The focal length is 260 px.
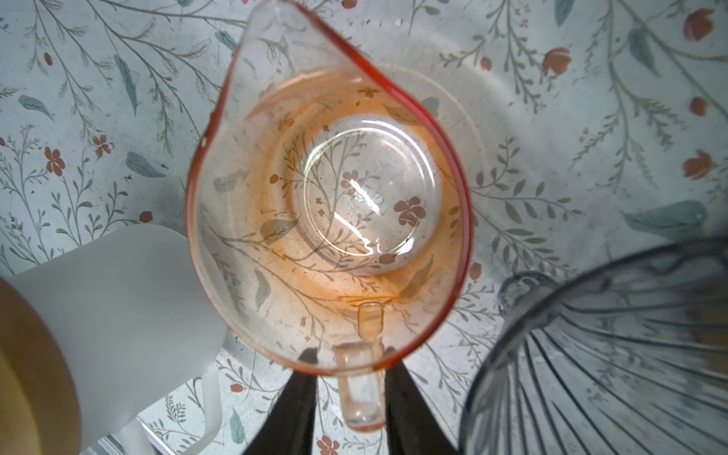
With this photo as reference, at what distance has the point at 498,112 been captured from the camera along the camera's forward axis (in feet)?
0.42

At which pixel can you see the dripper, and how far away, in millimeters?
[590,355], 139 millimeters

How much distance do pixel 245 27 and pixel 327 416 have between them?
23.6 cm

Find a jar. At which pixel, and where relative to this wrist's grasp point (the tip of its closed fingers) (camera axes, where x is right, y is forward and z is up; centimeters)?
(99, 307), offset (-10.8, 1.6, 1.6)

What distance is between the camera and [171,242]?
0.505 ft

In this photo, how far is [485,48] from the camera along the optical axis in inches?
4.88

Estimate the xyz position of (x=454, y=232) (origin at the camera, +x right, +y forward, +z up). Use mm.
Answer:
(56, 141, -5)

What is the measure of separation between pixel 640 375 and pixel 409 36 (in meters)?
0.21

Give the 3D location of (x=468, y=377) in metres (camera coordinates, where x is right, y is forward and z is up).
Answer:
(0.071, 0.154, -0.088)

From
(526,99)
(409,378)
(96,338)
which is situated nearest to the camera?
(409,378)

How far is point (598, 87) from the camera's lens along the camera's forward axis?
0.12 m

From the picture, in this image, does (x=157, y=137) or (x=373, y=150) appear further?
(x=157, y=137)

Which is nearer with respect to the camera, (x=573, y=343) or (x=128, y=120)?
(x=573, y=343)

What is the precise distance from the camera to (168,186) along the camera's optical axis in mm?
172

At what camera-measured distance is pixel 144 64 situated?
160 millimetres

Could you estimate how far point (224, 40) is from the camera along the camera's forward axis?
0.485ft

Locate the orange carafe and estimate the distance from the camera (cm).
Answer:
[327,177], 15.0 cm

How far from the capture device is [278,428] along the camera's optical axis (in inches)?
2.41

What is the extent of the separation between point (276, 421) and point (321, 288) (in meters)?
0.10

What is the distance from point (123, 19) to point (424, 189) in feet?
0.68
